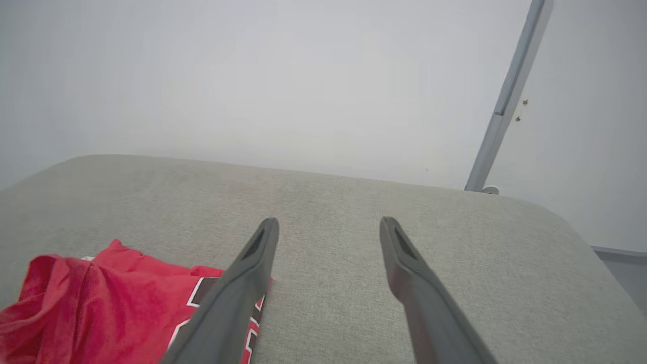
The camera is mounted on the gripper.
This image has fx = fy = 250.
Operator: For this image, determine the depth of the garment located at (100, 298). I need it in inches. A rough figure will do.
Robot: It's 8 in away.
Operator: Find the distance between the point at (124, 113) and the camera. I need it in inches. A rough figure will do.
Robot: Depth: 27 in.
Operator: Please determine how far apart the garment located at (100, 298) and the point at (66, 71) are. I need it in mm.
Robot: Around 787 mm.
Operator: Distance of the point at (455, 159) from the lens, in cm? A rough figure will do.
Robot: Maybe 59 cm.
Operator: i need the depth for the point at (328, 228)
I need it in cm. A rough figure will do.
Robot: About 34 cm from the camera.
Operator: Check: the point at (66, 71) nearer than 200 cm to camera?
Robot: yes
